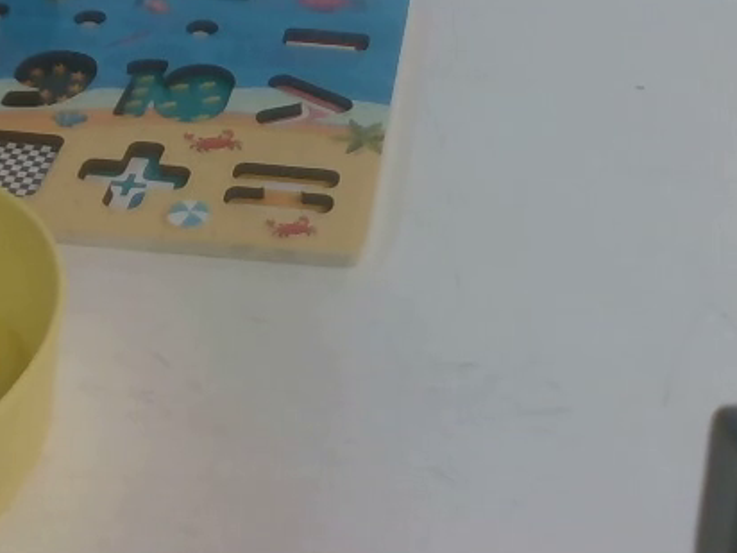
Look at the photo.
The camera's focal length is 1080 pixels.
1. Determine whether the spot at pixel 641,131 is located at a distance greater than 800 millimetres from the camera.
no
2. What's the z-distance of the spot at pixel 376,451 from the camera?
276 millimetres
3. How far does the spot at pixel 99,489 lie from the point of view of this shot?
266 millimetres
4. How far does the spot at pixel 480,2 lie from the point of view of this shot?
457 millimetres
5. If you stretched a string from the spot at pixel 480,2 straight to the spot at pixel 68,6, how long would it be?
169 millimetres
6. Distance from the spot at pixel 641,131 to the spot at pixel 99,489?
228 millimetres
